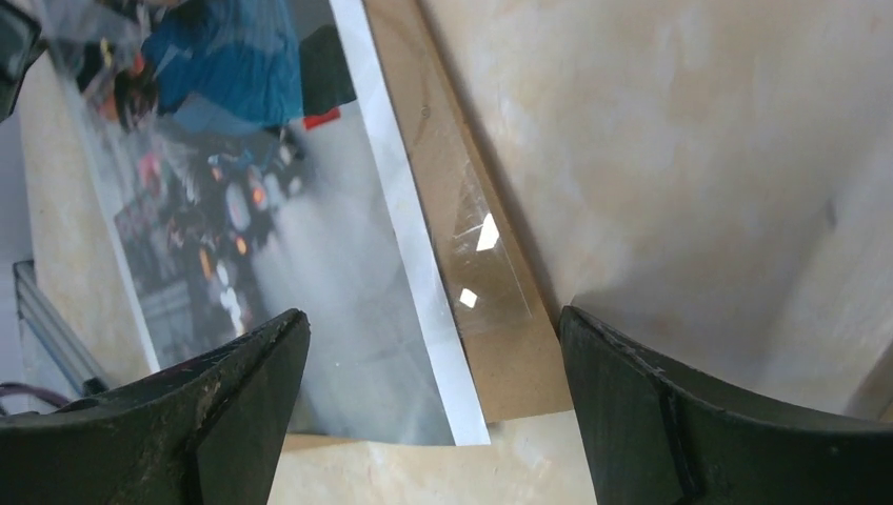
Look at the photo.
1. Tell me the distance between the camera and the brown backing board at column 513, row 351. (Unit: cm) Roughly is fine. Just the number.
16
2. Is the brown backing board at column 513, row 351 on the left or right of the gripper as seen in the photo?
right
